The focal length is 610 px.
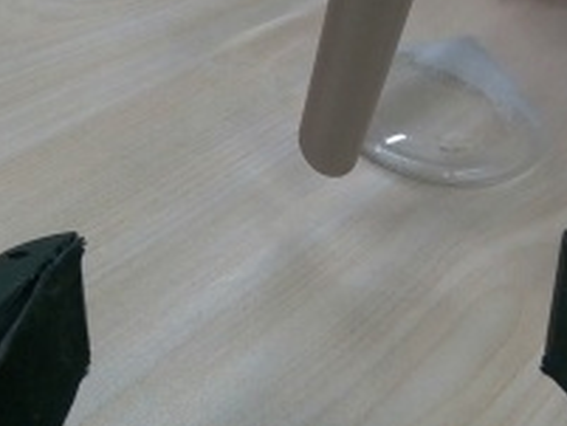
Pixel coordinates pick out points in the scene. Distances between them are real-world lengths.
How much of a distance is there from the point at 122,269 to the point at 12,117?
0.070 metres

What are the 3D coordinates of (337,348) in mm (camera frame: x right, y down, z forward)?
(13, 33, 151)

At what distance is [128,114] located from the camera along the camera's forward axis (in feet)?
0.647

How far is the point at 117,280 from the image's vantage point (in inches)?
6.16

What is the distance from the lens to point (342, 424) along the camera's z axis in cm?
13.8

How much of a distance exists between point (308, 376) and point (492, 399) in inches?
1.75

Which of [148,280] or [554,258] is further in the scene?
[554,258]

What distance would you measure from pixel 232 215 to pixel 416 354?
63mm

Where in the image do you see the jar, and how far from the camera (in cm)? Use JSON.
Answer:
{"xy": [503, 52], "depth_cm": 15.8}

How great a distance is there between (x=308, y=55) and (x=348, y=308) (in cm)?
11.0

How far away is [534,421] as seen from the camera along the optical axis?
0.144m

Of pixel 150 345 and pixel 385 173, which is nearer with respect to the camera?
pixel 150 345

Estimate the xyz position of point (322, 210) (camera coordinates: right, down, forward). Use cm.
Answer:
(1.1, -0.1, 18.0)

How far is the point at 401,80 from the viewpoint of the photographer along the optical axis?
17.2 centimetres

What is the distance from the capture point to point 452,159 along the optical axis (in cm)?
18.7

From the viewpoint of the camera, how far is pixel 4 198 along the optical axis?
169 mm

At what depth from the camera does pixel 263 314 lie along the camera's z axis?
0.508 ft
